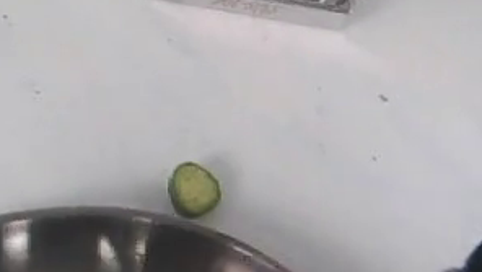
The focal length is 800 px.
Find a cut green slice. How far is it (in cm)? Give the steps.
Position in the image: (196, 188)
Endpoints: (195, 162), (195, 217)
Size in the image = 217 - 162 = 55 px
True size ≈ 2.2 cm
Depth = focal length × true size / size in the image = 800 × 2.2 / 55 = 32.0 cm
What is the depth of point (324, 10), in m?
0.376
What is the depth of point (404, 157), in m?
0.371
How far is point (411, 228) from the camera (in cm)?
35.5
